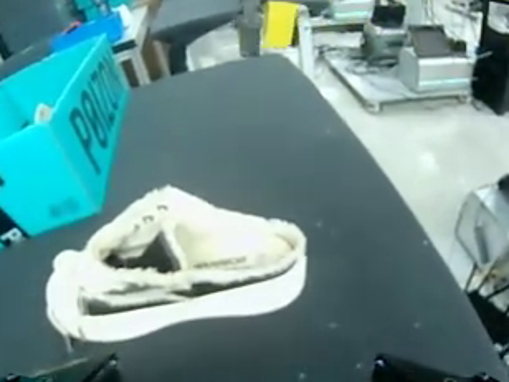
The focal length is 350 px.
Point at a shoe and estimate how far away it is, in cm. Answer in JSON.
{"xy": [177, 258], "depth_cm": 28.8}
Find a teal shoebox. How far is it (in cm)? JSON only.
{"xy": [23, 171], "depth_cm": 36.9}
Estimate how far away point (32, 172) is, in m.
0.374
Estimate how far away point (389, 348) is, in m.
0.274
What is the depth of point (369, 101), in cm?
174.3
